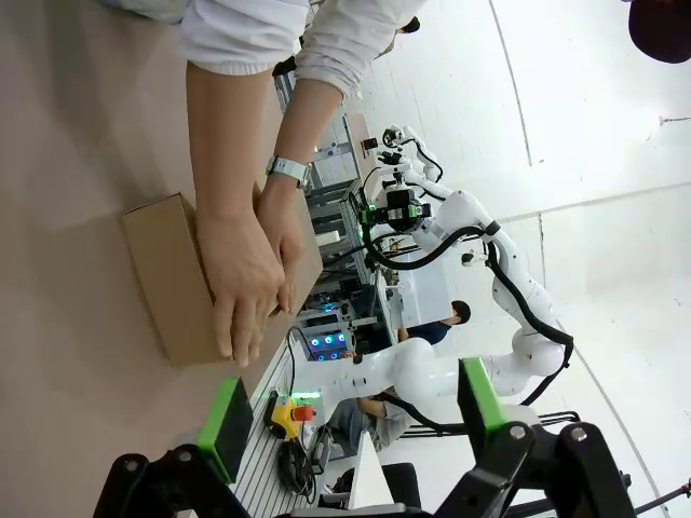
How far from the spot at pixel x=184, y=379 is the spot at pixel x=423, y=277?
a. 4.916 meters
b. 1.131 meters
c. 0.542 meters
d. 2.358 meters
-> d. 2.358 meters
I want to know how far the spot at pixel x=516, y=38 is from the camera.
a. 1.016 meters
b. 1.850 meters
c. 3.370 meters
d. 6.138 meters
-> c. 3.370 meters
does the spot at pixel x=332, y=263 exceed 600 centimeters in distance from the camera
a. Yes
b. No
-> b. No
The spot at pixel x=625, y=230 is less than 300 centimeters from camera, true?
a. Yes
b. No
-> b. No
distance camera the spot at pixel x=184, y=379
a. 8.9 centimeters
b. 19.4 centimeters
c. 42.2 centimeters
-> c. 42.2 centimeters
